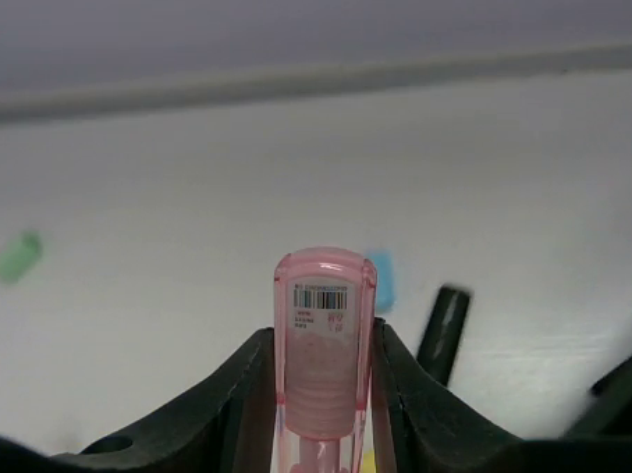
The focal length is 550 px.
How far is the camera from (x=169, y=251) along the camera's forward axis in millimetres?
466

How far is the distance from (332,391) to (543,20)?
0.421 metres

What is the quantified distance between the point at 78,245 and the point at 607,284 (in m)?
0.429

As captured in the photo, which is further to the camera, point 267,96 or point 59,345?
point 267,96

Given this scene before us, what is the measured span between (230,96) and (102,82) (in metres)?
0.141

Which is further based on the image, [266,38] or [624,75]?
[266,38]

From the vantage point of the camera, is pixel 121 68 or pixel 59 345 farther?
pixel 121 68

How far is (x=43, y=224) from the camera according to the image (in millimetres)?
510

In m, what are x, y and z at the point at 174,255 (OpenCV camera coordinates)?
(-0.117, 0.016, 0.463)

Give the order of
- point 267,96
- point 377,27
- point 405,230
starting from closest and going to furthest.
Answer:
point 405,230 < point 377,27 < point 267,96

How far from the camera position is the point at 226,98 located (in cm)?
53.3

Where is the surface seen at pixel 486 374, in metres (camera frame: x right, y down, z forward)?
(0.116, 0.094, 0.365)

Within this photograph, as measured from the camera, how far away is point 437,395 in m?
0.093

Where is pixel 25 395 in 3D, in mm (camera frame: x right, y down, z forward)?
(-231, 127, 440)

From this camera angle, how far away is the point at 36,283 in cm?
48.4

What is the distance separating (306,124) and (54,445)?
0.328 meters

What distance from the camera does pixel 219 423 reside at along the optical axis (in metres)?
0.084

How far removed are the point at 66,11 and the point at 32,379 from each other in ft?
1.018

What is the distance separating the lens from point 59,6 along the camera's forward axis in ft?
1.587

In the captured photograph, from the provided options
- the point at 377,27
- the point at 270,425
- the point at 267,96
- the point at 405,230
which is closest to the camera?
the point at 270,425

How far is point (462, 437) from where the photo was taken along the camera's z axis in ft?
0.242

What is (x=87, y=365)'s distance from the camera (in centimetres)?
43.9

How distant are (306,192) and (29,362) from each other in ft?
0.870
